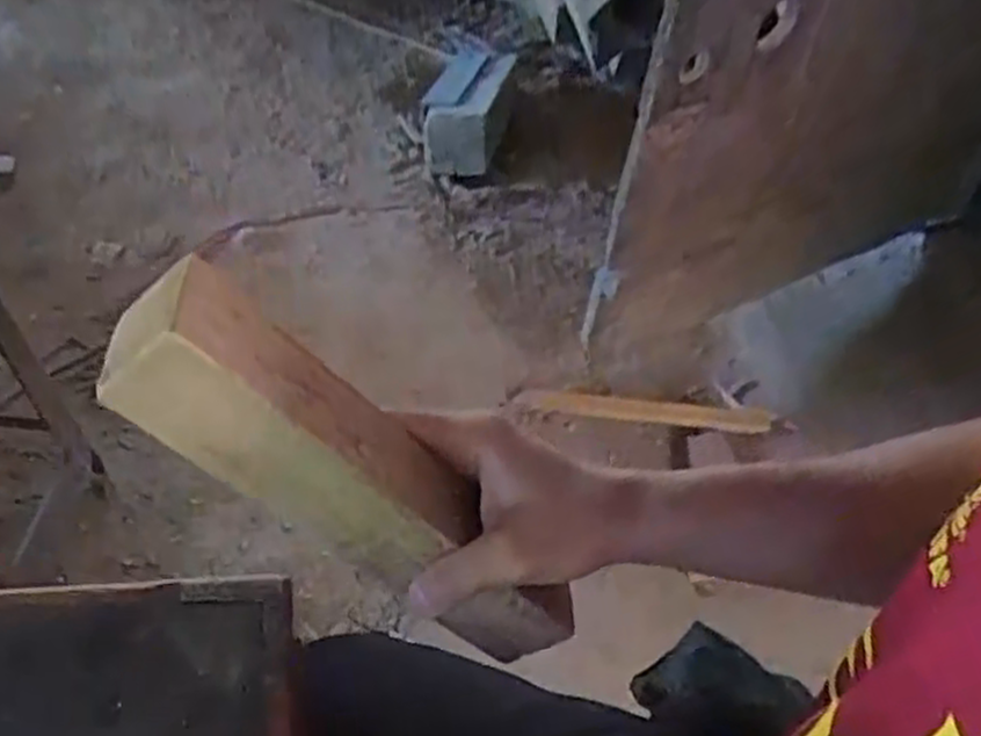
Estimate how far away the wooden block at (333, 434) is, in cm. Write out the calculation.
Edges: (115, 325), (574, 624)
Actual size ≈ 22.9 cm
Size in the image = √((574 - 115)² + (624 - 325)²) = 548 px
Focal length ≈ 900 px
Depth = focal length × actual size / size in the image = 900 × 22.9 / 548 = 37.6 cm
